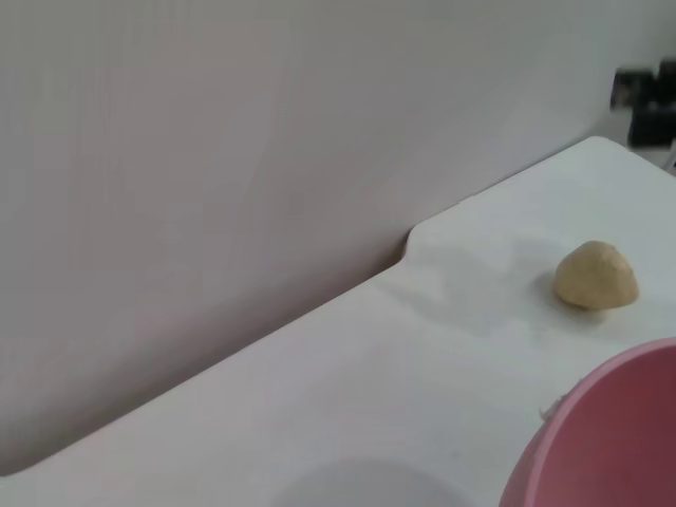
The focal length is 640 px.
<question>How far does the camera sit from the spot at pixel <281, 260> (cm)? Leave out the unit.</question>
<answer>42.8</answer>
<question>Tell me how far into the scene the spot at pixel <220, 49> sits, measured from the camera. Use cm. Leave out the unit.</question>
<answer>27.9</answer>
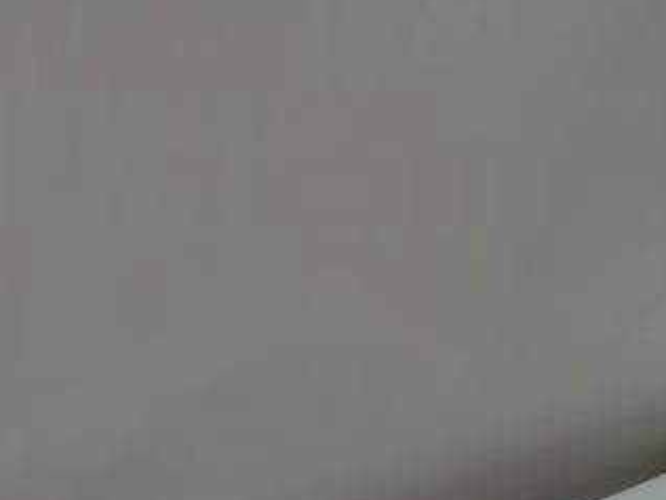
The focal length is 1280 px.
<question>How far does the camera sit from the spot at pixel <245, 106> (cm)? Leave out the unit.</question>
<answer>28.0</answer>
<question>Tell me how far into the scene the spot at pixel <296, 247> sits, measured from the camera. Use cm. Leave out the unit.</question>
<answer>32.1</answer>
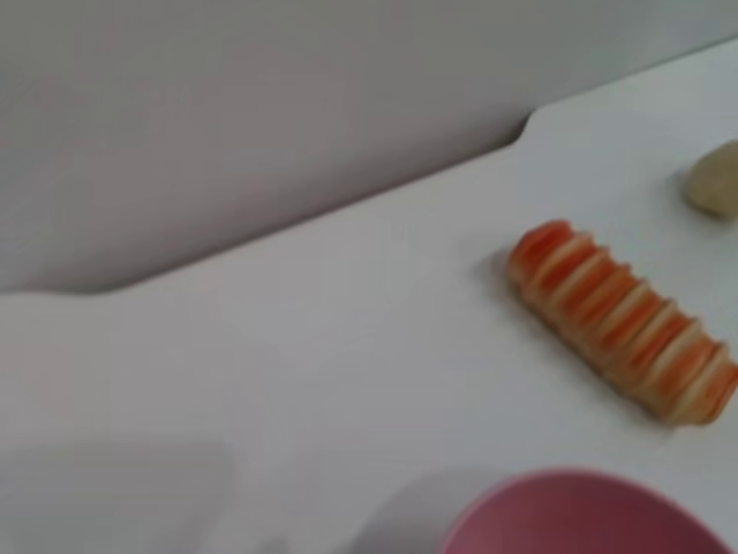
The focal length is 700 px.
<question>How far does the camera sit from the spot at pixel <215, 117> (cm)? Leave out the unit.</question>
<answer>35.8</answer>
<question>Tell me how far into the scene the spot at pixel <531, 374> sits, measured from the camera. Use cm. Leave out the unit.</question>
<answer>39.9</answer>
